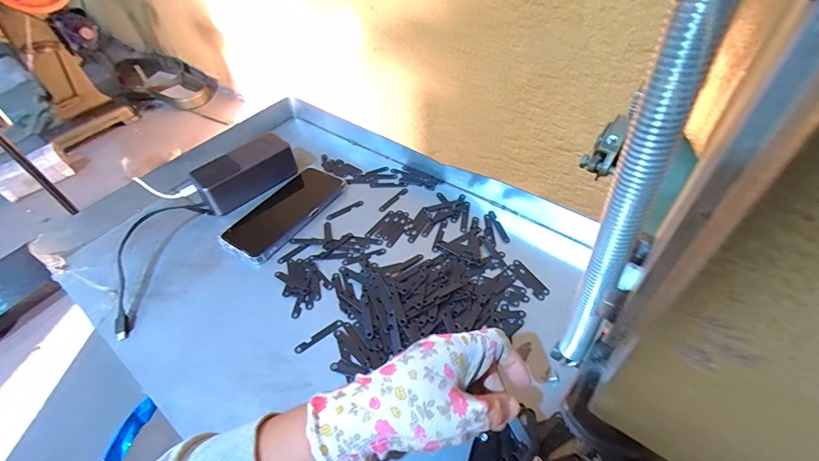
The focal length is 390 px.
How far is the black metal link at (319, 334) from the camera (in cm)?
38.5
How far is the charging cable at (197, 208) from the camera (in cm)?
45.9
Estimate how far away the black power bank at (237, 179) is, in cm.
53.6
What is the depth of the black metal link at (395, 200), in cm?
51.3
